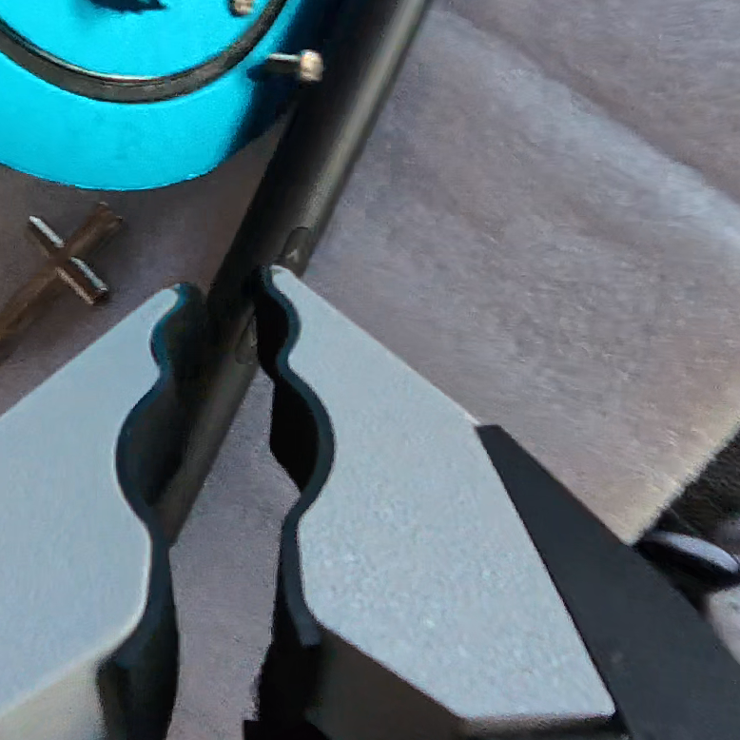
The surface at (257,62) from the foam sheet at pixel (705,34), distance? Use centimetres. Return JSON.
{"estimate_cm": 9.0}
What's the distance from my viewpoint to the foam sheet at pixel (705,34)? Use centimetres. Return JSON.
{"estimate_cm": 16.7}
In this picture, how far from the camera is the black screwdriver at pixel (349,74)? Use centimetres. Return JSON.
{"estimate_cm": 15.4}
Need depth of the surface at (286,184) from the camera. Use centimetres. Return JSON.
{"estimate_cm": 15.3}
